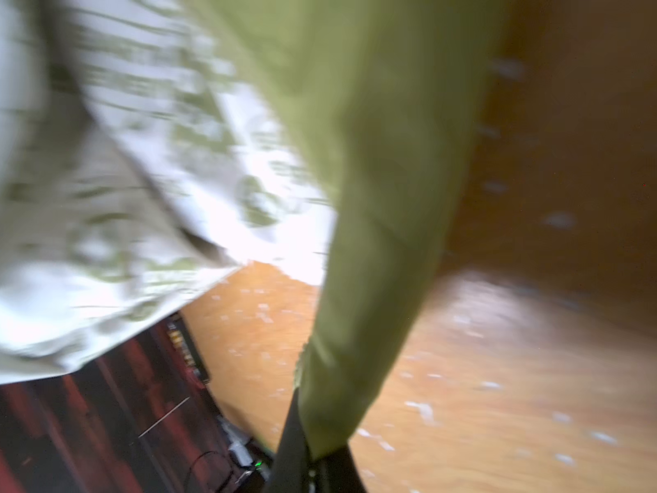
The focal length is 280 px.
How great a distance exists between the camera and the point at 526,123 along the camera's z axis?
6.9 centimetres

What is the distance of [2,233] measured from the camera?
0.101 metres

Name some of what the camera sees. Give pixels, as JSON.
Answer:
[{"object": "jacket", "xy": [377, 214]}]

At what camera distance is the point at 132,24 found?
4.23 inches

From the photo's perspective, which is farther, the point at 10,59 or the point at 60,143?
the point at 60,143

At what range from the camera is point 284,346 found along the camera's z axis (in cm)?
22.1

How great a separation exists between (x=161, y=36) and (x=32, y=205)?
86 millimetres

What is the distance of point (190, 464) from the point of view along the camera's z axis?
24.68 inches

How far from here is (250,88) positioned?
107mm

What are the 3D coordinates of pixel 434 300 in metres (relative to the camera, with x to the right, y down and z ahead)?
(0.039, 0.019, 0.107)

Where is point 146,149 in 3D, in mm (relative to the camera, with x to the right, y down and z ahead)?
(-89, -44, 128)

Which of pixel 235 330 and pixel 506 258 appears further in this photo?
pixel 235 330

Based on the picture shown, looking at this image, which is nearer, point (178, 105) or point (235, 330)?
point (178, 105)

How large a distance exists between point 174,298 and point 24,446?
2.126 feet

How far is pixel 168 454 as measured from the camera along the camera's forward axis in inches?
23.94

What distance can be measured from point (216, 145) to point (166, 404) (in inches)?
28.43

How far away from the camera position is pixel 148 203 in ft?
0.442

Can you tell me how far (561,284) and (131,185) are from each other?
0.570ft
